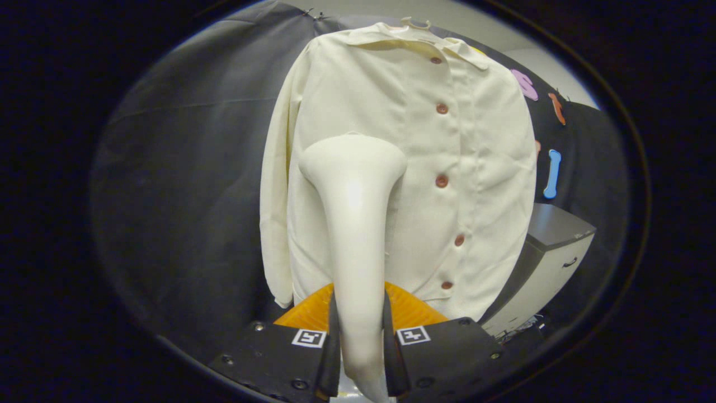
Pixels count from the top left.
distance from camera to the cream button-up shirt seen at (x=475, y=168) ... 189mm
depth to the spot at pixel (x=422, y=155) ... 191mm
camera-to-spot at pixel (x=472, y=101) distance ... 167mm
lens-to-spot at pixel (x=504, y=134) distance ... 173mm
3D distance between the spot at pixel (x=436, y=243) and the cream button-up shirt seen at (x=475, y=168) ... 116mm
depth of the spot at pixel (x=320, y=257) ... 220mm
